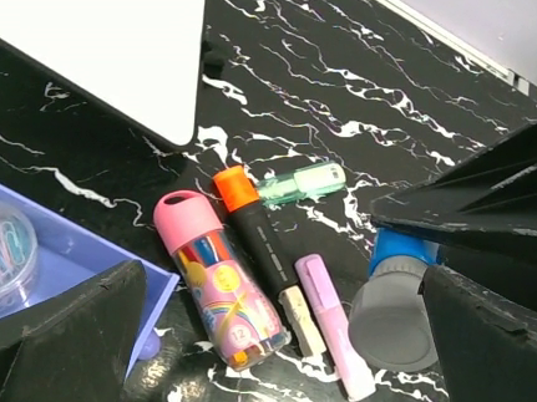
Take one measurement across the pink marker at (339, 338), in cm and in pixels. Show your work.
Physical span ≈ 11.8 cm
Edges: (304, 256), (365, 396)
Span in pixels = √((365 − 304)² + (396 − 256)²) = 153 px
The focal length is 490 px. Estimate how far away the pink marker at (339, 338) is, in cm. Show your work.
Depth = focal length × physical span ÷ span in pixels = 490 × 11.8 ÷ 153 = 37.8 cm
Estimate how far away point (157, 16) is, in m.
0.362
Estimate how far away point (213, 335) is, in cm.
32.8
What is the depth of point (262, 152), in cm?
42.5
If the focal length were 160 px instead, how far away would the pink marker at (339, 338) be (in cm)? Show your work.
Depth = focal length × physical span ÷ span in pixels = 160 × 11.8 ÷ 153 = 12.3 cm
